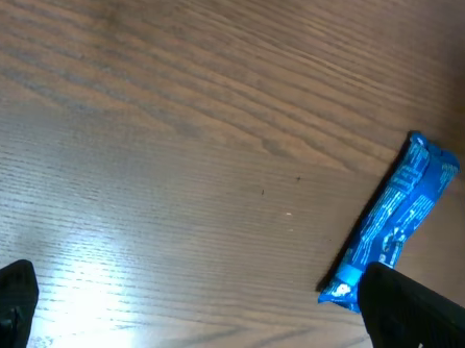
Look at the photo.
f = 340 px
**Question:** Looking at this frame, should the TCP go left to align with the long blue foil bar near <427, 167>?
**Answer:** No

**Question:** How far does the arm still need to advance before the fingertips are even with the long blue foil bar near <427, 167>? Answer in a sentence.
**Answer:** Depth-wise, along the approach, the long blue foil bar near <427, 167> lies in front of the fingers by 23.0 centimetres.

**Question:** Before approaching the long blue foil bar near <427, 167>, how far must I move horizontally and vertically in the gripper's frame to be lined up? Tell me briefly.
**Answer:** You'd move 23.3 centimetres to the right and 8.1 centimetres down.

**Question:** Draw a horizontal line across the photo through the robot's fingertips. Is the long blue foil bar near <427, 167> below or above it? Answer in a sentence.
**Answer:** In the photo, the long blue foil bar near <427, 167> is above the robot's fingertips.

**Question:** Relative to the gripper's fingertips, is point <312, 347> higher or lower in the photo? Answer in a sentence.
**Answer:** Point <312, 347> is lower in the photo.

